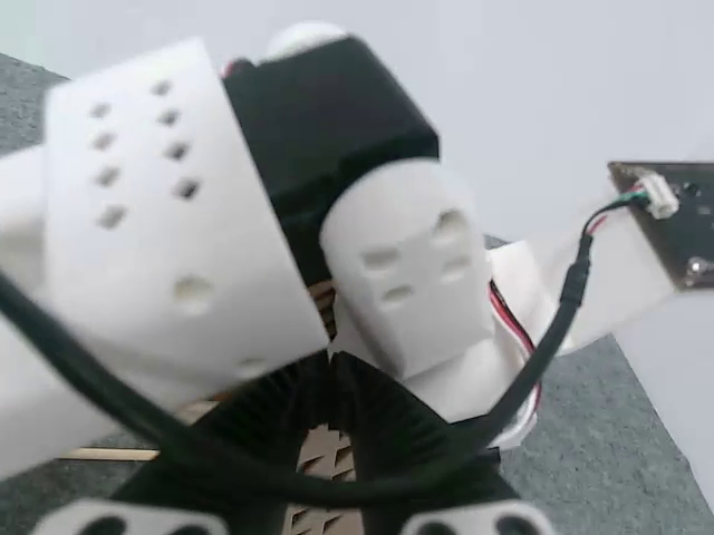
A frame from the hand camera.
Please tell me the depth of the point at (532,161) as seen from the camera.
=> I'd say 60.8 cm.
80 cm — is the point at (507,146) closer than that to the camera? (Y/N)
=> Y.
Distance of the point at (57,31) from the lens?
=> Around 50.4 cm.
